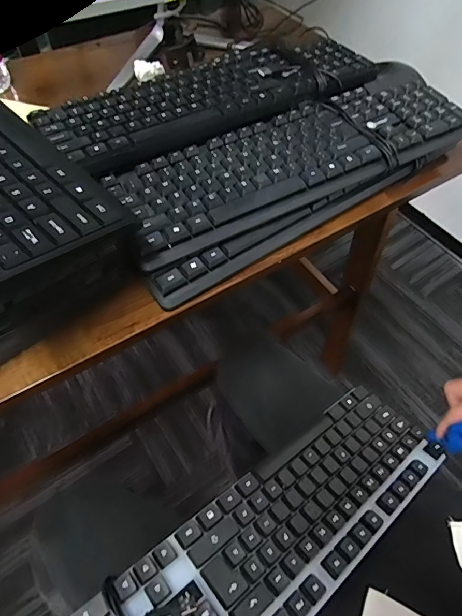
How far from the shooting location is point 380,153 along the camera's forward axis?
1.432 feet

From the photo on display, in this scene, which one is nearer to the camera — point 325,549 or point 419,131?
point 325,549

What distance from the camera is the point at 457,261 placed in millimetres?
1390

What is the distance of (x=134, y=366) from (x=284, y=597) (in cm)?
87.1

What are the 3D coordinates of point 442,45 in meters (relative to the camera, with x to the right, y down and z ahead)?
(0.655, -0.814, 1.247)

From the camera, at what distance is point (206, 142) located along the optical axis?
0.443 metres

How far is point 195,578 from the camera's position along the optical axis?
34.0 cm

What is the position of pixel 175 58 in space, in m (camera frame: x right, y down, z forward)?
(-0.084, -0.377, 0.609)

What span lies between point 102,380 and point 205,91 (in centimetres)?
85.6

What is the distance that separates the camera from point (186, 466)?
1012mm

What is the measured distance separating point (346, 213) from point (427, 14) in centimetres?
122.8

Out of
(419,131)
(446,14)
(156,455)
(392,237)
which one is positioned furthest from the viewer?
(392,237)

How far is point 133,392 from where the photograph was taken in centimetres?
111.5

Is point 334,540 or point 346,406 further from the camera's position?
point 346,406

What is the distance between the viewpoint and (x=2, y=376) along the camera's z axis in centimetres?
34.2

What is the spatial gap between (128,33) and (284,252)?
52.6 cm

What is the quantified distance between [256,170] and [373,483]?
34.3 centimetres

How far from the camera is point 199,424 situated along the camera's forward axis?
1.092 metres

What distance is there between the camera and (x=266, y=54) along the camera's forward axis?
0.533 meters

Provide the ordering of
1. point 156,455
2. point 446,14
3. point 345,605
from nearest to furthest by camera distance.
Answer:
1. point 345,605
2. point 156,455
3. point 446,14

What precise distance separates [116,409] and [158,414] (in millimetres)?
115

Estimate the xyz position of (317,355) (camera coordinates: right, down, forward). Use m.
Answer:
(0.262, 0.143, 1.216)

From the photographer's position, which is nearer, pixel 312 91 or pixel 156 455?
pixel 312 91
